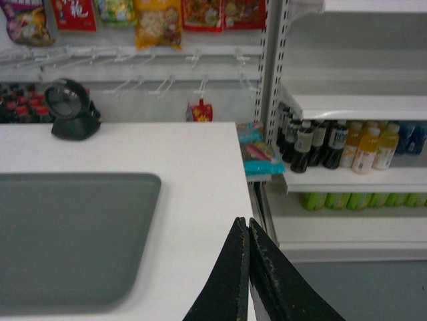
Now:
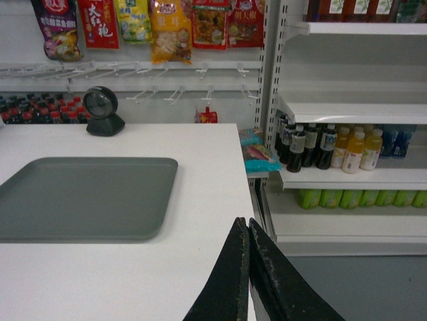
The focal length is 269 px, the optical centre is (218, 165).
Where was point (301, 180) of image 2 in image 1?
[306, 183]
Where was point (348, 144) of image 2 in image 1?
[360, 141]
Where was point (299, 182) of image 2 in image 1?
[305, 185]
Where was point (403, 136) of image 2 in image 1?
[420, 131]
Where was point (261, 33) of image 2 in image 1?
[262, 12]
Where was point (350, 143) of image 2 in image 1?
[363, 140]
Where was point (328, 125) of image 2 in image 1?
[339, 120]
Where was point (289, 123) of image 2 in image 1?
[294, 117]
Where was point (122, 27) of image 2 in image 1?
[99, 5]
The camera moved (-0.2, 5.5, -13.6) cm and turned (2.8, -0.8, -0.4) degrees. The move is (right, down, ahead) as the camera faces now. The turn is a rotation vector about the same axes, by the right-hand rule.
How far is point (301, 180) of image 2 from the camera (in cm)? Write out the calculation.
Same point in image 1: (306, 183)
Lens distortion: small
Without the rotation = (306, 183) rotated by (-2.8, 0.8, 0.4) degrees = (310, 197)
Disparity in y = 197 − 180 = 17 px
Pixels from centre = 197 − 165 = 32 px
Depth = (focal length × move down − pixels from centre × move ahead) ÷ disparity = (269 × 5.5 − 32 × (-13.6)) ÷ 17 = (1479.5 − (-435.2)) ÷ 17 = 1914.7 ÷ 17 = 112.6 cm
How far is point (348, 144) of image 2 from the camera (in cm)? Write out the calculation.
Same point in image 1: (360, 141)
Lens distortion: small
Without the rotation = (360, 141) rotated by (-2.8, 0.8, 0.4) degrees = (365, 155)
Disparity in x = 365 − 348 = 17 px
Pixels from centre = 365 − 218 = 147 px
Depth = (focal length × move right − pixels from centre × move ahead) ÷ disparity = (269 × (-0.2) − 147 × (-13.6)) ÷ 17 = (-53.8 − (-1999.2)) ÷ 17 = 1945.4 ÷ 17 = 114.4 cm
